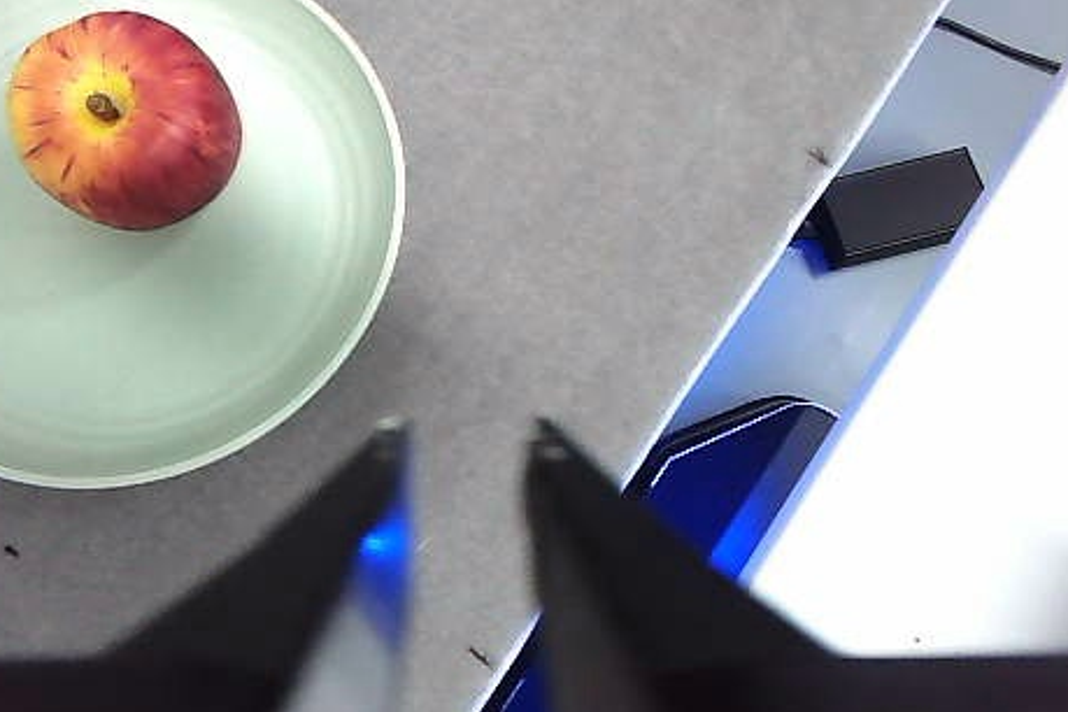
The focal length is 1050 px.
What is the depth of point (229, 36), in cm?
40.8
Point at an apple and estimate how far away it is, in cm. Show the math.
Location: (122, 117)
Edges: (79, 18), (167, 224)
Apparent size = √((167 − 79)² + (224 − 18)²) = 224 px
Actual size ≈ 7.0 cm
Depth = focal length × actual size / apparent size = 1050 × 7.0 / 224 = 32.8 cm
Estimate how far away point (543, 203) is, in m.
0.401
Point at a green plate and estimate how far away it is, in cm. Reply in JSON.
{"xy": [61, 350], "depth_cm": 37.7}
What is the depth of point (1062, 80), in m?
0.417
